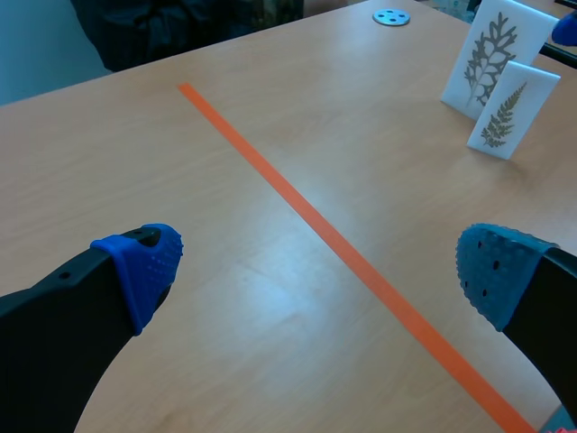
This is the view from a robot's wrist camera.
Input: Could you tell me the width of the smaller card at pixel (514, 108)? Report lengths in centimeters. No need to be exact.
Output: 6 cm.
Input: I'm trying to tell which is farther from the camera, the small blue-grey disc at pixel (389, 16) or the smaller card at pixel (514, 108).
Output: The small blue-grey disc.
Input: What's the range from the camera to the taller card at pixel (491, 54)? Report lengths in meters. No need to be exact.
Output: 0.45 m.
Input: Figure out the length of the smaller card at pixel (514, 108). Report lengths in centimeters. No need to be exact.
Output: 11 cm.
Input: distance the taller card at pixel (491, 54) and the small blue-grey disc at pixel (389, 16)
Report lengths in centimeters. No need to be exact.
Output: 35 cm.
